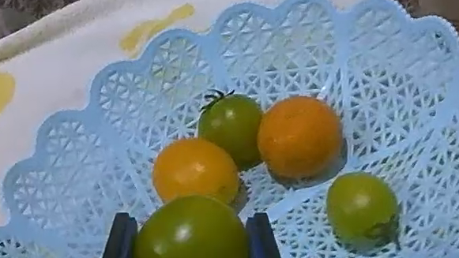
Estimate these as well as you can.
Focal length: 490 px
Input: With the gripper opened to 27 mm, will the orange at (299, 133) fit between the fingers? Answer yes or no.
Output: no
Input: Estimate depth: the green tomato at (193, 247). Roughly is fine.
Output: 107 mm
